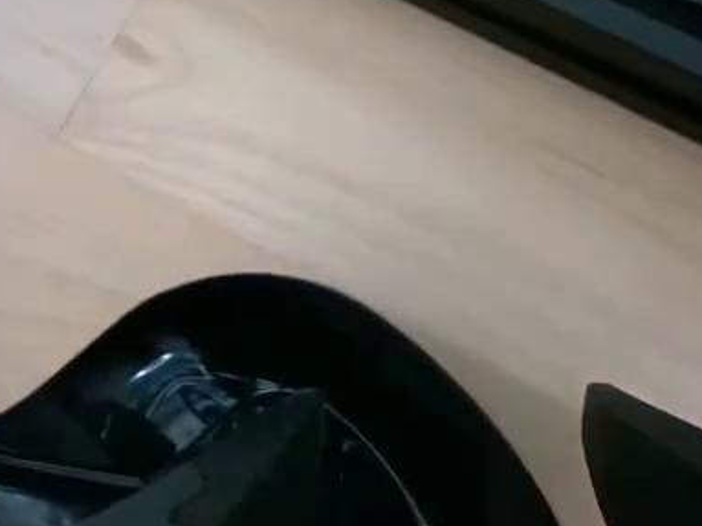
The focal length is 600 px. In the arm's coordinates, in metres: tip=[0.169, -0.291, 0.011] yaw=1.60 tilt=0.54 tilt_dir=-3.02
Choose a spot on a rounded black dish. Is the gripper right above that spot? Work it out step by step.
Rounded black dish: at (393, 382)
Where the gripper would land: (448, 410)
Gap right in the image ~ -0.011 m
Gap up in the image ~ 0.005 m
Image right, in the arm's axes = (cos(yaw), sin(yaw)) = (cos(1.60), sin(1.60)) = (-0.029, 1.000)
Image up, in the arm's axes = (-sin(yaw), cos(yaw)) = (-1.000, -0.029)
Move = gap right * image right + gap up * image up = -0.011 * (-0.029, 1.000) + 0.005 * (-1.000, -0.029) = (-0.005, -0.011) m
Target = tip + move = (0.169, -0.291) + (-0.005, -0.011) = (0.164, -0.302) m
Distance to move = sqrt((-0.005)**2 + (-0.011)**2) = 0.012 m
Lined up (within 0.02 m)? 0.012 < 0.02, so yes
